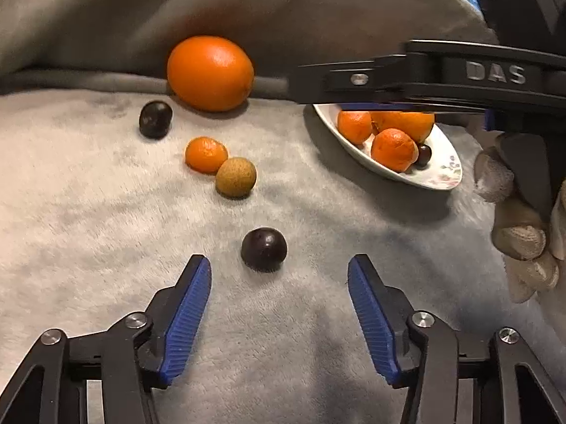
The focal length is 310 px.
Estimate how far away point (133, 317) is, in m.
0.08
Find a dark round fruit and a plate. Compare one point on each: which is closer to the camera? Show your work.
Dark round fruit: pixel (262, 245), depth ~ 16.0 cm
Plate: pixel (441, 173), depth ~ 27.8 cm
Comparison: 16.0 < 27.8
Answer: dark round fruit
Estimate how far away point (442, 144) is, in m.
0.32
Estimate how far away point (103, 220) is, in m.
0.15
